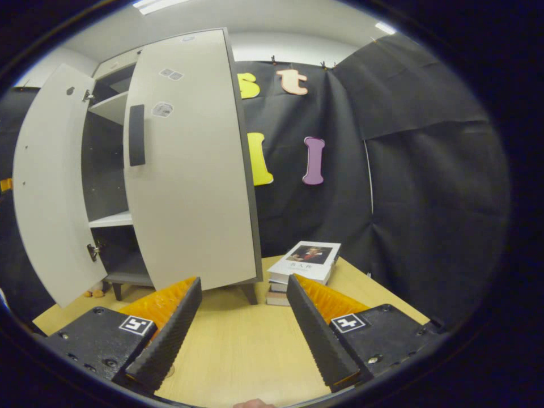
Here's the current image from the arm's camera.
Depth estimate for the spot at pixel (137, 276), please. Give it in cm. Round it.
Depth: 38 cm.
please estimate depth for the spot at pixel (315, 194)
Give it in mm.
Close to 951 mm.
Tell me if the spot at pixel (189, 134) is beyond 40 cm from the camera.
No
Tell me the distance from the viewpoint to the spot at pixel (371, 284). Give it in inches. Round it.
18 in or so.
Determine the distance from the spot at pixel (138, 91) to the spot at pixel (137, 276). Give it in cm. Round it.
The distance is about 56 cm.
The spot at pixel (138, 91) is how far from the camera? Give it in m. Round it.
0.23 m, roughly.
